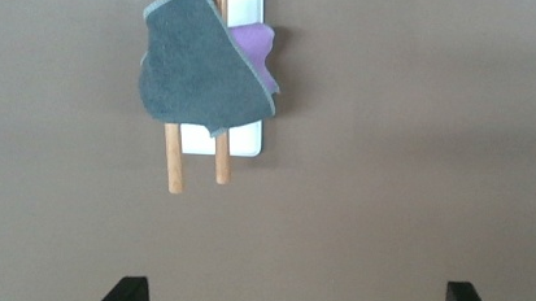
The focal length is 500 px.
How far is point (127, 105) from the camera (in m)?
0.59
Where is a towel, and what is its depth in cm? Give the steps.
Location: (201, 79)
Edge pixels: (205, 125), (214, 5)
Span in pixels = √((214 − 205)² + (125 − 5)²) = 120 px
True span ≈ 10.9 cm
Depth = focal length × true span / span in pixels = 500 × 10.9 / 120 = 45.4 cm
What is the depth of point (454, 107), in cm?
58.4
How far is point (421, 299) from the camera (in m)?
0.64
